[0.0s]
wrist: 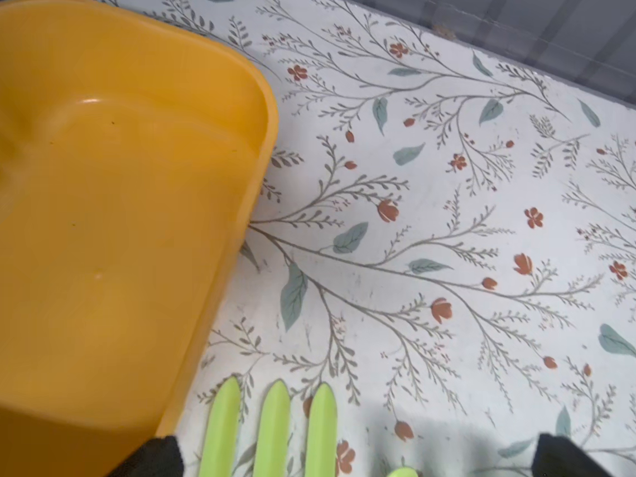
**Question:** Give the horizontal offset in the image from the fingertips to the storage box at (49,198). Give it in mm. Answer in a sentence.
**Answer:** Taken left-right from the claw, the storage box at (49,198) is located 183 mm to the left.

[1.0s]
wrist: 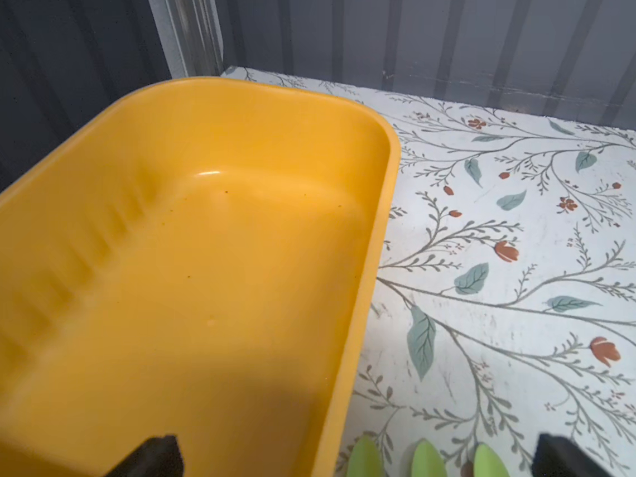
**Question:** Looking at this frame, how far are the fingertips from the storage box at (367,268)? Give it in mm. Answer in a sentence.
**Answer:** The separation between the fingertips and the storage box at (367,268) measures 64 mm.

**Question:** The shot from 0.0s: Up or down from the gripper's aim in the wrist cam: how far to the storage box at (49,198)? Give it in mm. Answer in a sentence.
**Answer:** Measured in the wrist cam image, the storage box at (49,198)'s vertical distance from the end effector's aim line is 7 mm up.

